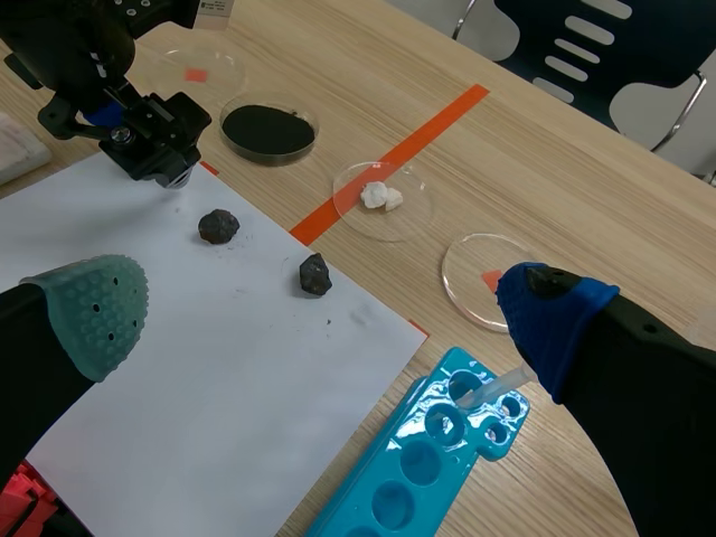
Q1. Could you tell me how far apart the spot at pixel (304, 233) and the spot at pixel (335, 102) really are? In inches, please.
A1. 6.9 inches

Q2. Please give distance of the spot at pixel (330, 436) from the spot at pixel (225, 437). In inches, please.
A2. 2.4 inches

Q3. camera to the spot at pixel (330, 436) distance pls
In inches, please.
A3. 10.4 inches

